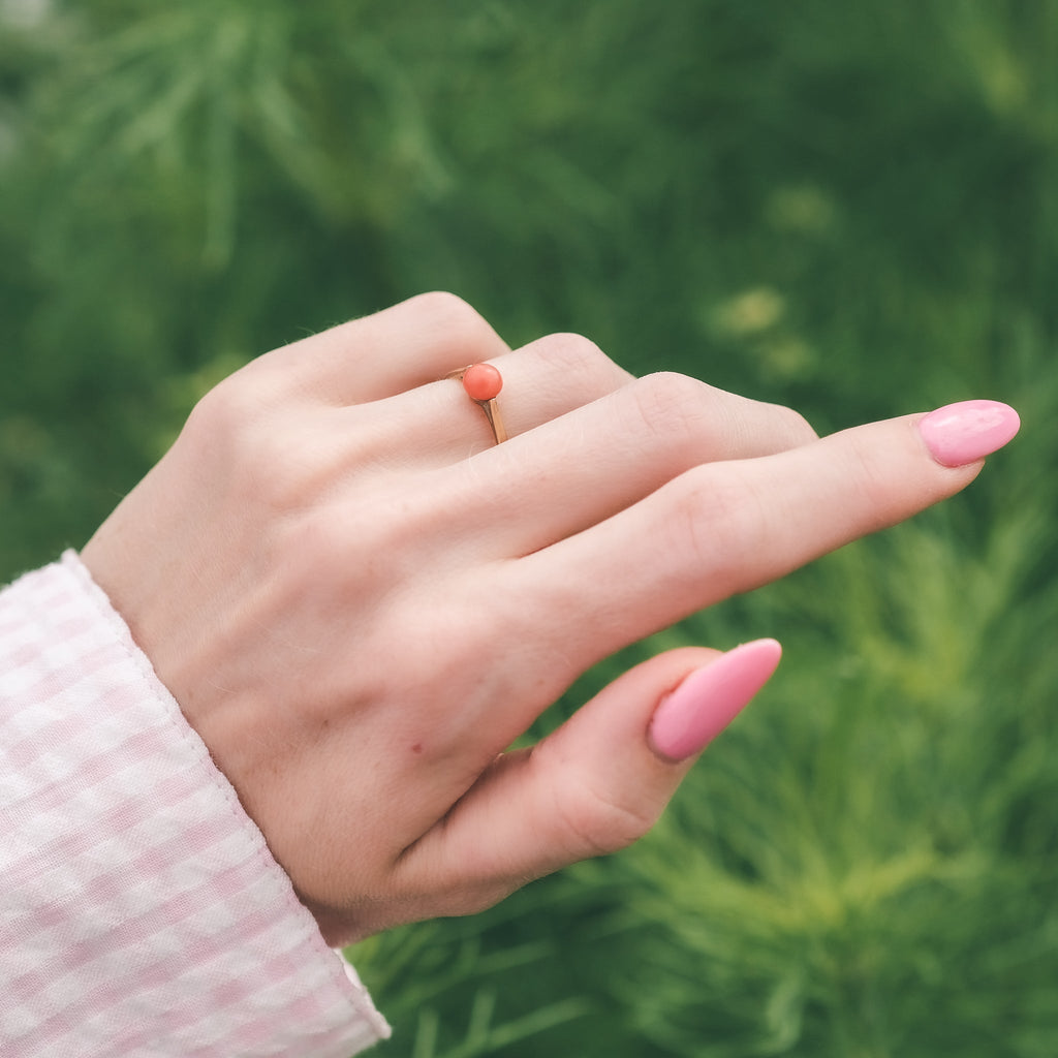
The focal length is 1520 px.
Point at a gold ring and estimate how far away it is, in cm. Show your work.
Position in the image: (484, 393)
Edge pixels: (470, 364), (505, 439)
Size in the image = sqrt((505 - 470)^2 + (439 - 364)^2) = 83 px
Physical size ≈ 1.5 cm
Distance = focal length * physical size / size in the image = 1520 * 1.5 / 83 = 27.5 cm
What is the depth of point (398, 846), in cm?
25.7
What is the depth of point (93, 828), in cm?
25.1
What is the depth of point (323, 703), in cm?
25.6
